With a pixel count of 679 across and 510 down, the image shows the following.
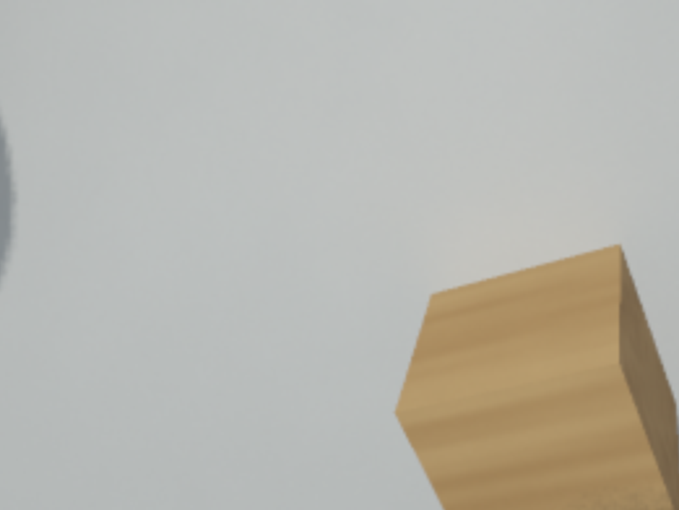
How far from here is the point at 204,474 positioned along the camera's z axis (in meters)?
0.149

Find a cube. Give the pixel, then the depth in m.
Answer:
(545, 415), 0.099 m

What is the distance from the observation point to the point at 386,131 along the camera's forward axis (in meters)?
0.115

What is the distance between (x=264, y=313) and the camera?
13.2 centimetres

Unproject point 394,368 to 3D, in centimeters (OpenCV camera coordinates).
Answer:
(0.7, 1.5, 13.1)

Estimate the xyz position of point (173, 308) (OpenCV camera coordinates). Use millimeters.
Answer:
(-22, 7, 135)

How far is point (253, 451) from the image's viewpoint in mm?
144

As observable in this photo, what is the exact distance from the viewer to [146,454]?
0.150m

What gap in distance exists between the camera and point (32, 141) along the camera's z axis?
127 mm

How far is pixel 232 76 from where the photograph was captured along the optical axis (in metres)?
0.116

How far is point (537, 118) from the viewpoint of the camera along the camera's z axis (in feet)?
0.359
